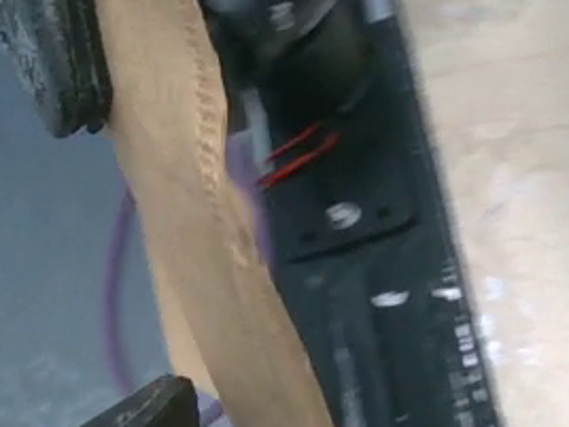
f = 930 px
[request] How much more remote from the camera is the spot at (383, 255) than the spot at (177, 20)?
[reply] 13.5 inches
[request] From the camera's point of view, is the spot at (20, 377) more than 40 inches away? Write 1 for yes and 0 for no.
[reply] 0
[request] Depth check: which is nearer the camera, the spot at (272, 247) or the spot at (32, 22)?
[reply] the spot at (32, 22)
